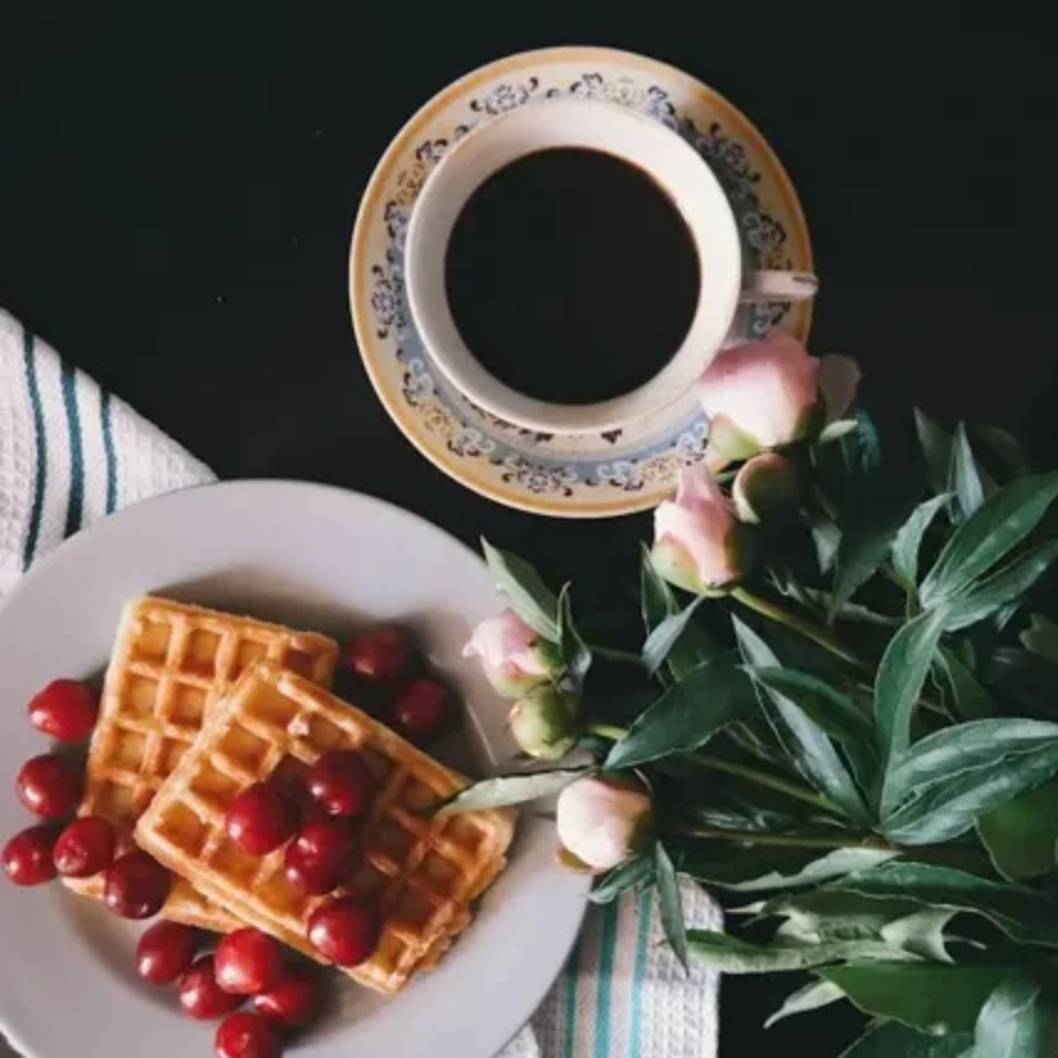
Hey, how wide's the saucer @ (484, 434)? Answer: Somewhere near 14.7 centimetres.
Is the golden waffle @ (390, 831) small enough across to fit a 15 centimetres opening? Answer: Yes
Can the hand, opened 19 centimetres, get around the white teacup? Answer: Yes
